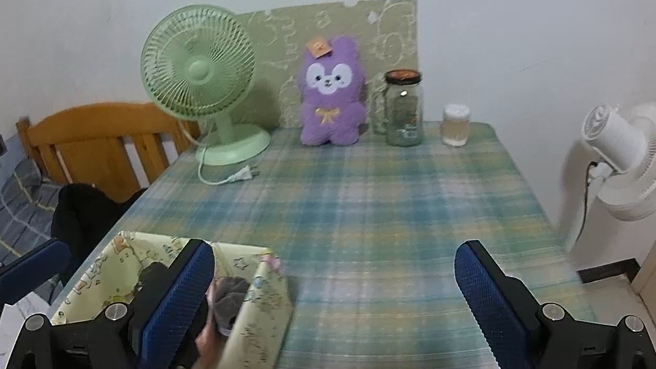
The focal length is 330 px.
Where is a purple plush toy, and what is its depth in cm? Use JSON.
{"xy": [331, 100], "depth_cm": 63.6}
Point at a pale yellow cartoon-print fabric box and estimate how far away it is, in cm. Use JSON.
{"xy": [251, 335], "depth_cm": 21.7}
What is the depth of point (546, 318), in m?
0.063
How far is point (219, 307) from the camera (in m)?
0.246
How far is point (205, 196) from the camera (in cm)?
55.0
